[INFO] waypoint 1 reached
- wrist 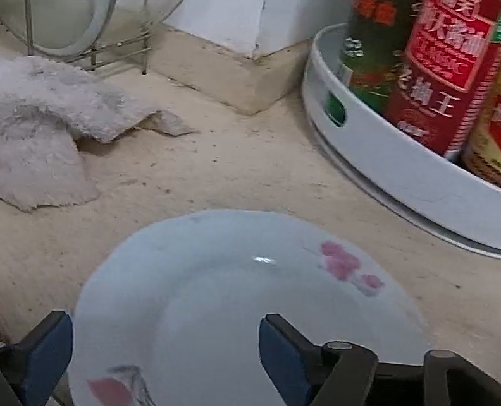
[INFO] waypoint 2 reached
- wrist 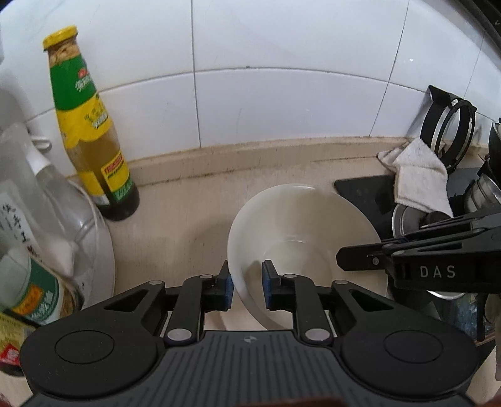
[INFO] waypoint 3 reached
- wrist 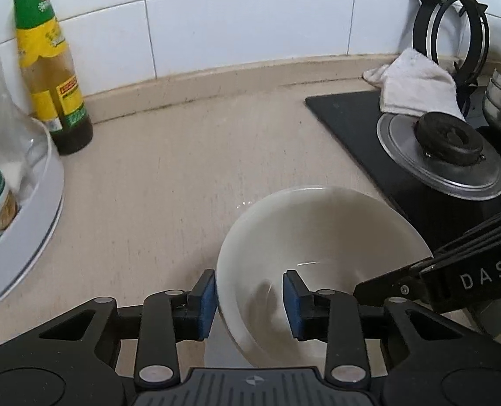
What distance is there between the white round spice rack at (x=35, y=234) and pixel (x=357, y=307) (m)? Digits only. 0.293
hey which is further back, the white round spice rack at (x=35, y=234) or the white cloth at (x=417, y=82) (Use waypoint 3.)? white cloth
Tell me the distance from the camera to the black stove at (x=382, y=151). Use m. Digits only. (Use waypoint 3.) 0.378
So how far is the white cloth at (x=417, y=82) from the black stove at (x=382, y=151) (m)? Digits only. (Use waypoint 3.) 0.205
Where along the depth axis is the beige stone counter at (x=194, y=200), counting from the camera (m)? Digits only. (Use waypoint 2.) 0.339
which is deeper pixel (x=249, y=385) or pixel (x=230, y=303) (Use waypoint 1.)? pixel (x=230, y=303)
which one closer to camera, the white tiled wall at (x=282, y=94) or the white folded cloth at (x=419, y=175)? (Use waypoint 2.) white tiled wall
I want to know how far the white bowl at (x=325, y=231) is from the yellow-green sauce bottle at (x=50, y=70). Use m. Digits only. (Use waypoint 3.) 0.346
